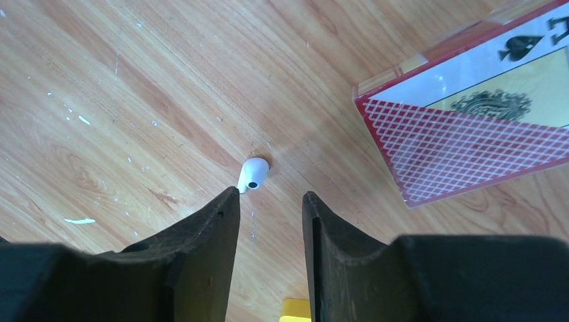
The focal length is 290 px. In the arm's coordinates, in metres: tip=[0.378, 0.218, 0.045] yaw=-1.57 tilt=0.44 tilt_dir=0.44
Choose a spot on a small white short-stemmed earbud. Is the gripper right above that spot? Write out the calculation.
Small white short-stemmed earbud: at (253, 172)
Going straight down, the gripper lands at: (281, 166)
Error right in the image ≈ -0.013 m
Error up in the image ≈ 0.001 m
Image right, in the arm's axes = (cos(yaw), sin(yaw)) = (cos(-1.57), sin(-1.57)) = (0.001, -1.000)
Image up, in the arm's axes = (-sin(yaw), cos(yaw)) = (1.000, 0.001)
Move = error right * image right + error up * image up = -0.013 * (0.001, -1.000) + 0.001 * (1.000, 0.001) = (0.001, 0.013) m
Goal = tip + move = (0.378, 0.218) + (0.001, 0.013) = (0.379, 0.231) m
Distance to move = sqrt(0.001^2 + 0.013^2) = 0.013 m
Lined up (within 0.02 m)? 0.013 < 0.02, so yes
